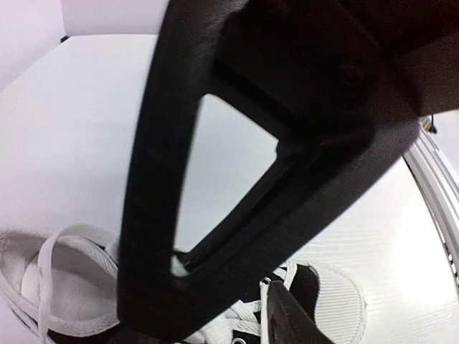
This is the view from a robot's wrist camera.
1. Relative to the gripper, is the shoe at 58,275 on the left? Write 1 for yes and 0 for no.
1
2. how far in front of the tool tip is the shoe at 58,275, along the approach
0.8 in
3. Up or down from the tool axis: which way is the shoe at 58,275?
down
